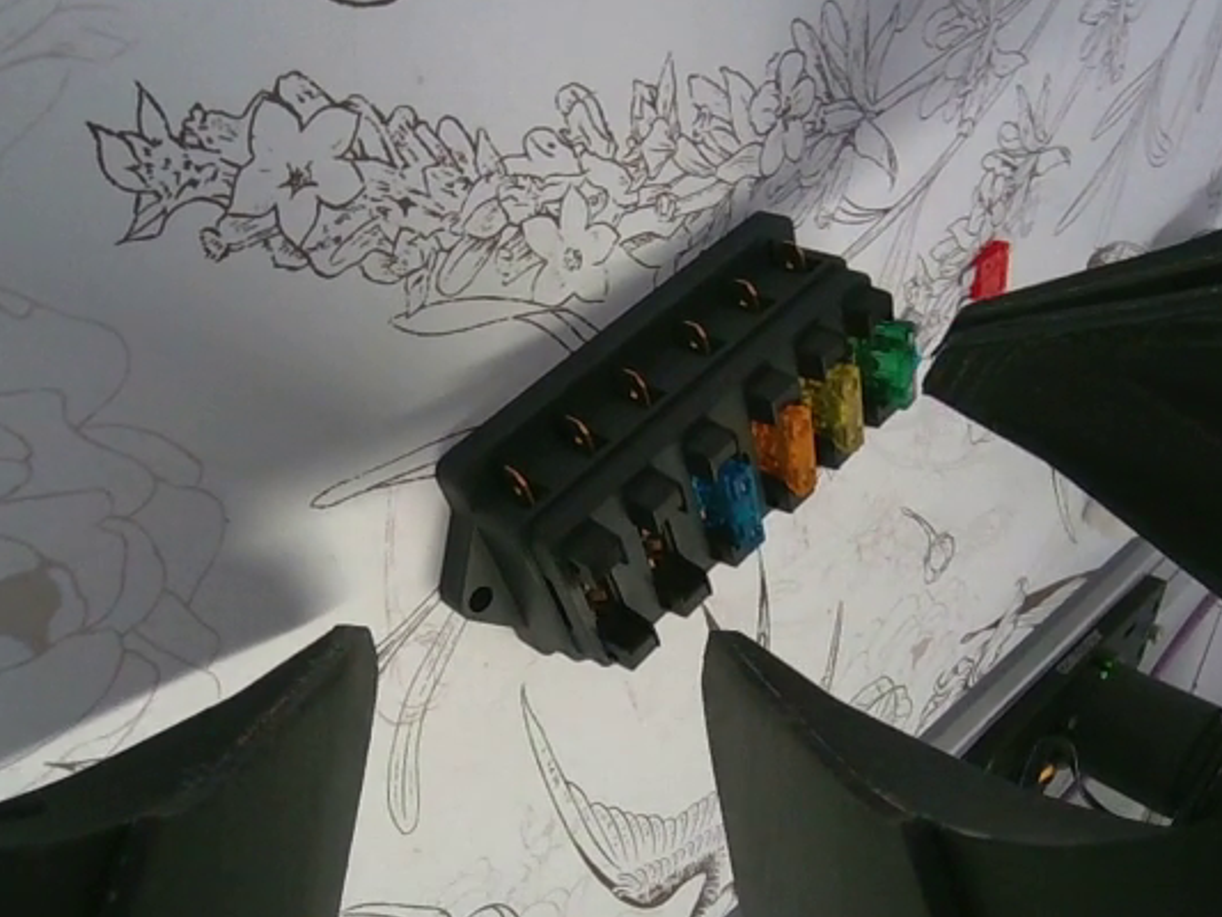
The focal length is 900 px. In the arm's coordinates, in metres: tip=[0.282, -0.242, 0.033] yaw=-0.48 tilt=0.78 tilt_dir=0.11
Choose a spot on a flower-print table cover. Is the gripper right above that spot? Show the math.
Flower-print table cover: pixel (182, 264)
Where the gripper would land: (417, 580)
Offset right in the image ≈ -0.033 m
Offset up in the image ≈ 0.062 m
Image right, in the arm's axes = (cos(yaw), sin(yaw)) = (cos(-0.48), sin(-0.48)) = (0.887, -0.462)
Image up, in the arm's axes = (-sin(yaw), cos(yaw)) = (0.462, 0.887)
Move = offset right × image right + offset up × image up = -0.033 × (0.887, -0.462) + 0.062 × (0.462, 0.887) = (-0.001, 0.070) m
Target = tip + move = (0.282, -0.242) + (-0.001, 0.070) = (0.281, -0.172) m
Distance to move = √((-0.001)² + 0.070²) = 0.070 m
Lined up (within 0.02 m)? 0.070 ≥ 0.02, so no
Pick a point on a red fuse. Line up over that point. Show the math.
Red fuse: pixel (991, 264)
Where the gripper would land: (417, 580)
Offset right in the image ≈ 0.196 m
Offset up in the image ≈ 0.035 m
Image right, in the arm's axes = (cos(yaw), sin(yaw)) = (cos(-0.48), sin(-0.48)) = (0.887, -0.462)
Image up, in the arm's axes = (-sin(yaw), cos(yaw)) = (0.462, 0.887)
Move = offset right × image right + offset up × image up = 0.196 × (0.887, -0.462) + 0.035 × (0.462, 0.887) = (0.190, -0.060) m
Target = tip + move = (0.282, -0.242) + (0.190, -0.060) = (0.472, -0.302) m
Distance to move = √(0.190² + (-0.060)²) = 0.199 m
Already lined up (within 0.02 m)? 0.199 ≥ 0.02, so no
